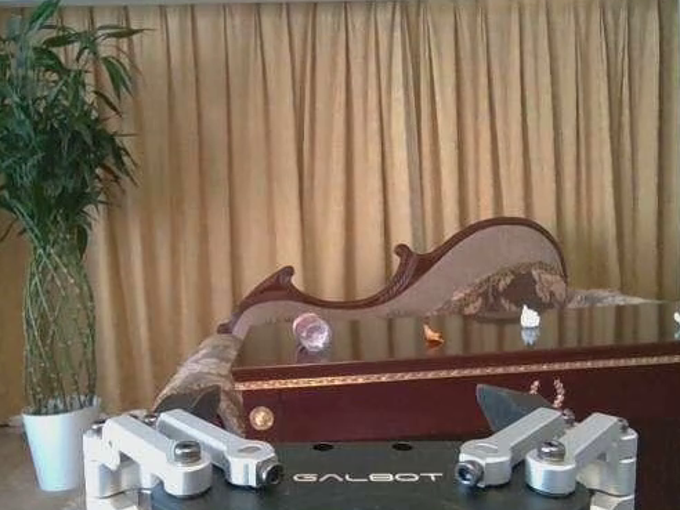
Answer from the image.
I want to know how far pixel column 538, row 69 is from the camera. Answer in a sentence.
The distance between the lens and pixel column 538, row 69 is 10.7 ft.

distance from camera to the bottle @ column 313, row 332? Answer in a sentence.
The bottle @ column 313, row 332 lies at roughly 3.6 ft from the camera.

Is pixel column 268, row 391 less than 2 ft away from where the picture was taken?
No

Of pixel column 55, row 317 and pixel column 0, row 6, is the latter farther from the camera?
Yes

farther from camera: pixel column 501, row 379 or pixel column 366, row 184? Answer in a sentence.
For pixel column 501, row 379 versus pixel column 366, row 184, the deeper object is pixel column 366, row 184.

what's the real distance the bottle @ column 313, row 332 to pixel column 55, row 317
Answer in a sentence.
distance from the bottle @ column 313, row 332 to pixel column 55, row 317 is roughly 5.6 ft

